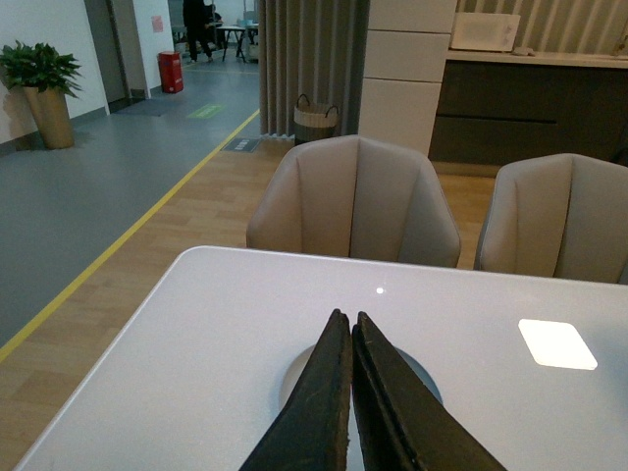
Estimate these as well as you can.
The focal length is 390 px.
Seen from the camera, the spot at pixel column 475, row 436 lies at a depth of 18 inches.
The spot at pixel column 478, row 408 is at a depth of 20 inches.
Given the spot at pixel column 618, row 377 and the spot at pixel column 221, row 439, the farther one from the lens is the spot at pixel column 618, row 377.
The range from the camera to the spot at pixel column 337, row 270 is 30 inches.
